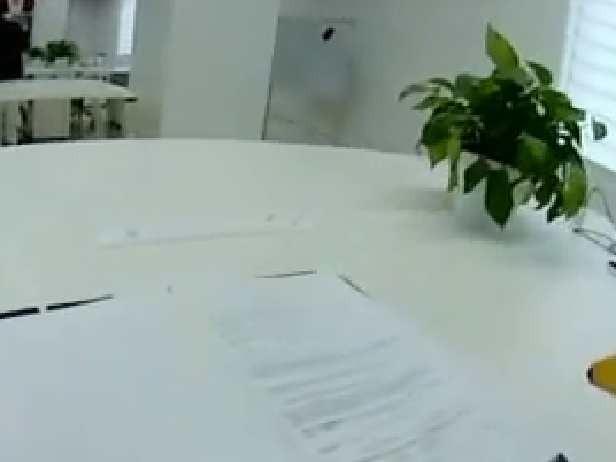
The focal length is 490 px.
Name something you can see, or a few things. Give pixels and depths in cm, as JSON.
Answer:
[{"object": "blank page", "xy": [88, 444], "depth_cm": 22.5}]

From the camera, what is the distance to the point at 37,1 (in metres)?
5.787

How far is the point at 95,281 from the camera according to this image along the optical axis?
1.340 ft

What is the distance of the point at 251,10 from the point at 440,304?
9.181 feet

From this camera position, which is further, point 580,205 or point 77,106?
point 77,106

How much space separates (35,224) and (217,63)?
2.558 metres

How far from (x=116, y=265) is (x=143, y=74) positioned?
8.969 ft

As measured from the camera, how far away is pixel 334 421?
0.284m

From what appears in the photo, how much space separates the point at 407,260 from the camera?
24.26 inches

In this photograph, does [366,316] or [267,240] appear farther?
[267,240]

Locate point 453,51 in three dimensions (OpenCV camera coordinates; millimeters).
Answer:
(915, -1108, 2726)

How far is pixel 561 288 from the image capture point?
0.683m

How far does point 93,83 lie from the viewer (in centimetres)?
265.3

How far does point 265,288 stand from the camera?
43.8 centimetres

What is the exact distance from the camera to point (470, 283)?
23.57 inches

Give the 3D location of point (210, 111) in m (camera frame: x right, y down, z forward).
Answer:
(-0.580, -0.762, 2.934)

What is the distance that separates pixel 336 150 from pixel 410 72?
6.220 ft
